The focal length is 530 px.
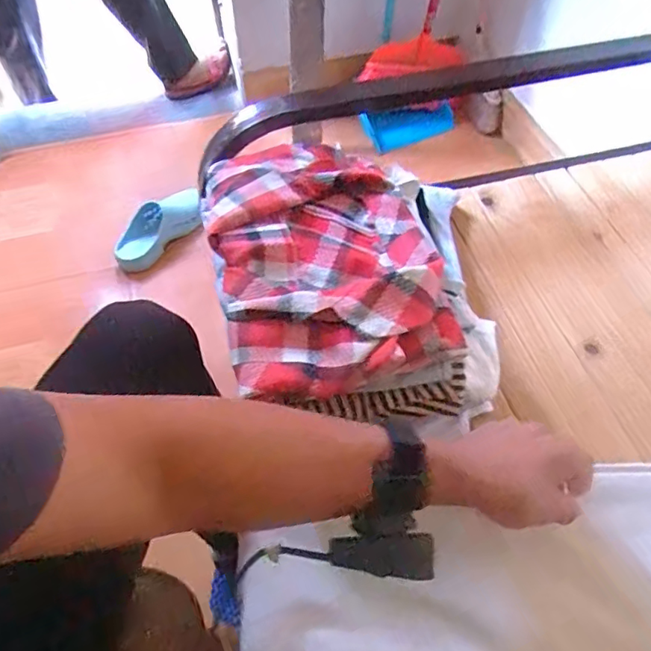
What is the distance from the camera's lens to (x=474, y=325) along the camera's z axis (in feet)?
1.665

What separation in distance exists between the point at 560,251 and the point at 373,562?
1.627 ft

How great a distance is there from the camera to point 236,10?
1400 mm

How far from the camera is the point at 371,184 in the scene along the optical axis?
56.6cm

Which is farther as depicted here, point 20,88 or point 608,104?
point 20,88

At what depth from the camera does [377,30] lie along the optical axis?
4.692ft

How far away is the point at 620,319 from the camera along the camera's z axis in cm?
61.5

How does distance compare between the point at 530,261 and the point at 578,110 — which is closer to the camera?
the point at 530,261

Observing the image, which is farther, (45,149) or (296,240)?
(45,149)

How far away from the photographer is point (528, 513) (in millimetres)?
365

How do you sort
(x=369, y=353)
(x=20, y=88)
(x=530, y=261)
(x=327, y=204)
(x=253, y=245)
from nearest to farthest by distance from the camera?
(x=369, y=353) < (x=253, y=245) < (x=327, y=204) < (x=530, y=261) < (x=20, y=88)

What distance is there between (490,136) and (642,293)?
0.944 metres

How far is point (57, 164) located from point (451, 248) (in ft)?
3.788

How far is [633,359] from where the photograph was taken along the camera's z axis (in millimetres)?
582

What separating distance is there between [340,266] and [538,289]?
28.4cm

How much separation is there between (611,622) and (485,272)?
37.0cm

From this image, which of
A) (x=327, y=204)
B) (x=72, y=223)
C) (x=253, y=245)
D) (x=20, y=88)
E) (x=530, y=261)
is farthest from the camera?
(x=20, y=88)

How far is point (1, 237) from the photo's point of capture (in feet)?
4.186

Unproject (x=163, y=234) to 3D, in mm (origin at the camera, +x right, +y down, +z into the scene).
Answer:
(-357, -201, 1165)

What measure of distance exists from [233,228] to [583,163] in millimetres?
543

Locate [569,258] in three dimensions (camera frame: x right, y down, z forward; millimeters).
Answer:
(311, -85, 676)

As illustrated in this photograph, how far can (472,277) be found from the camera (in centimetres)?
62.3

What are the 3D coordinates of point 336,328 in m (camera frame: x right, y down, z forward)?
(0.009, 0.003, 0.442)
